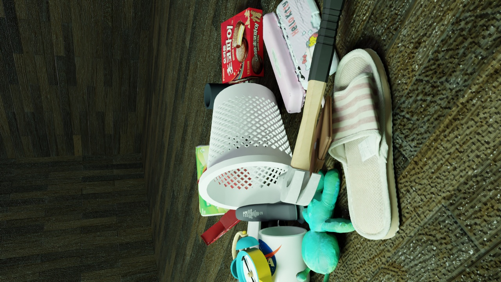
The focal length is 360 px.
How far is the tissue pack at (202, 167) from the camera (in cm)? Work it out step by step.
Edges: (196, 146), (217, 215)
True span across the line of sight ≈ 20.6 cm
Span in pixels = √((217 - 196)² + (215 - 146)²) = 72 px
Distance from the camera = focal length × true span / span in pixels = 360 × 20.6 / 72 = 103.0 cm
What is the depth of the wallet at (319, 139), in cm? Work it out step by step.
Edges: (330, 96), (316, 172)
True span across the line of sight ≈ 11.9 cm
Span in pixels = √((330 - 316)² + (172 - 96)²) = 77 px
Distance from the camera = focal length × true span / span in pixels = 360 × 11.9 / 77 = 55.6 cm
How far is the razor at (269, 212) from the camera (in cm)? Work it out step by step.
Edges: (235, 212), (302, 210)
True span across the line of sight ≈ 12.9 cm
Span in pixels = √((302 - 235)² + (212 - 210)²) = 67 px
Distance from the camera = focal length × true span / span in pixels = 360 × 12.9 / 67 = 69.3 cm
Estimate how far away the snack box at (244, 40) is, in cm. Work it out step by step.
Edges: (243, 10), (244, 80)
True span across the line of sight ≈ 16.9 cm
Span in pixels = √((244 - 243)² + (80 - 10)²) = 70 px
Distance from the camera = focal length × true span / span in pixels = 360 × 16.9 / 70 = 86.9 cm
